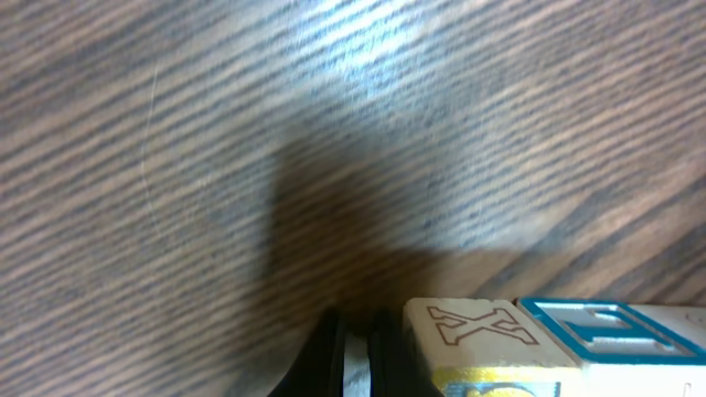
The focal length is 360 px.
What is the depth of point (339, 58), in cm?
8.5
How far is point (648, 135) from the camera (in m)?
0.090
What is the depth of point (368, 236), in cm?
9.2
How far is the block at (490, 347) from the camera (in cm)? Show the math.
True span ≈ 3.1 cm
Edges: (414, 347), (557, 347)
Span in the image = 557 - 414 = 143 px
Depth = focal length × true span / span in the image = 360 × 3.1 / 143 = 7.8 cm
